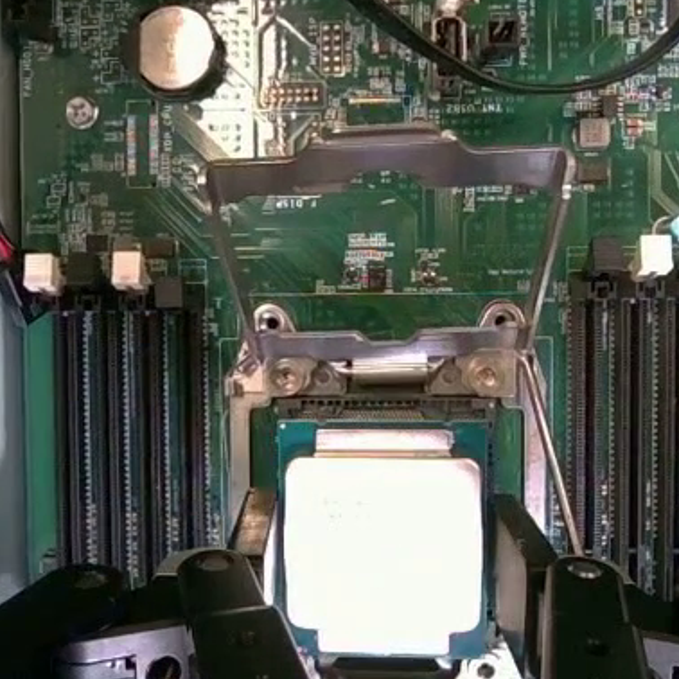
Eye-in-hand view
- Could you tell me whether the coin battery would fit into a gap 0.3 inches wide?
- no
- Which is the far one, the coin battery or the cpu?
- When the coin battery and the cpu are compared by camera distance, the farther is the coin battery.
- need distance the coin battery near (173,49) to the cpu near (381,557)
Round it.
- Measured in 3D, the distance from the coin battery to the cpu is 5 inches.
